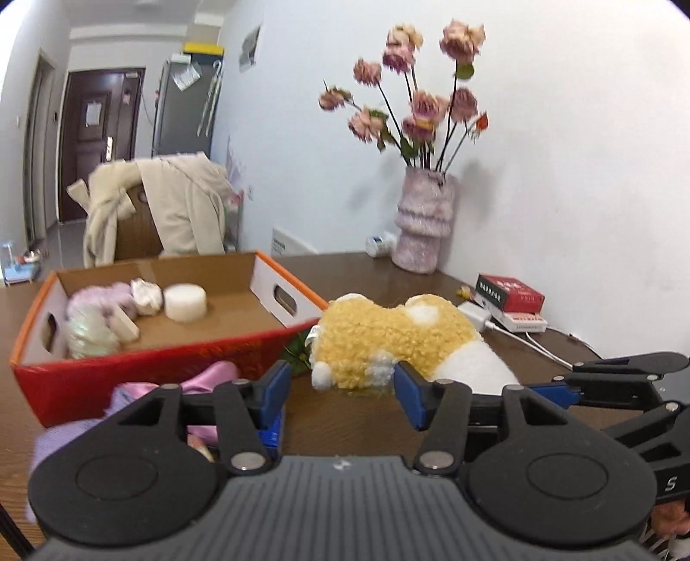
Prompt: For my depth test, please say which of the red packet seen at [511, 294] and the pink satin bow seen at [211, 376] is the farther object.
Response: the red packet

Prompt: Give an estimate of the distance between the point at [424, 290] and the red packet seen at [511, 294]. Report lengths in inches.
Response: 7.1 in

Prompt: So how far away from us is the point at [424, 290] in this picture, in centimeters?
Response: 62.4 cm

